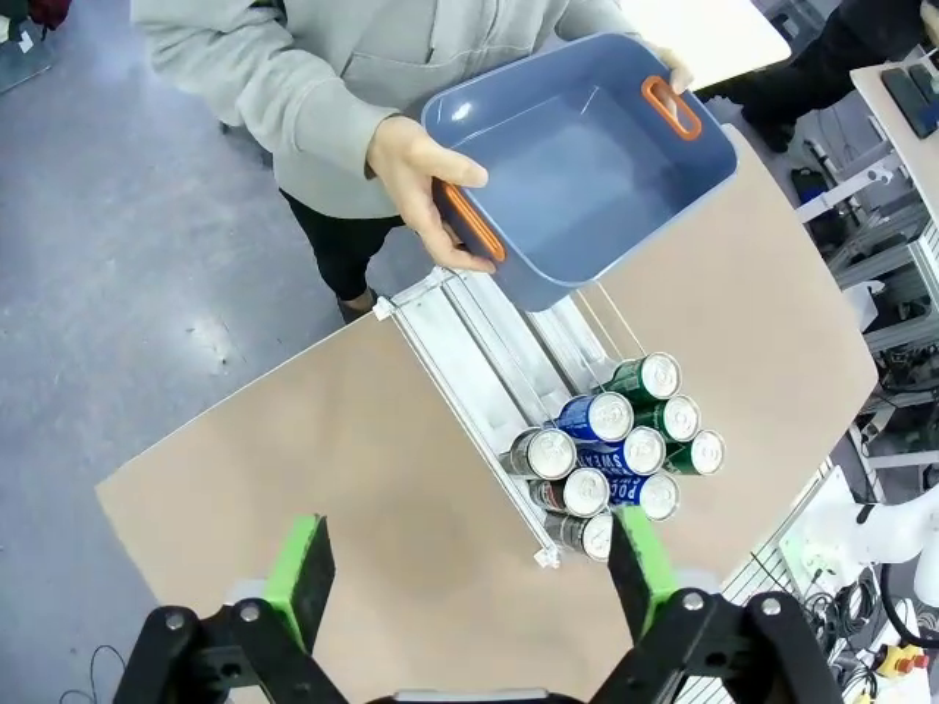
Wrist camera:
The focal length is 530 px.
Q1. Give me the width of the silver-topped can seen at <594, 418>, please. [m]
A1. 0.045 metres

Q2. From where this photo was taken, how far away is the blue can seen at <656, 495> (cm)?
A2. 52.0 centimetres

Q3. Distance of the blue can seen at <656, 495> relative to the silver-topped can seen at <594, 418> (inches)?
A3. 4.3 inches

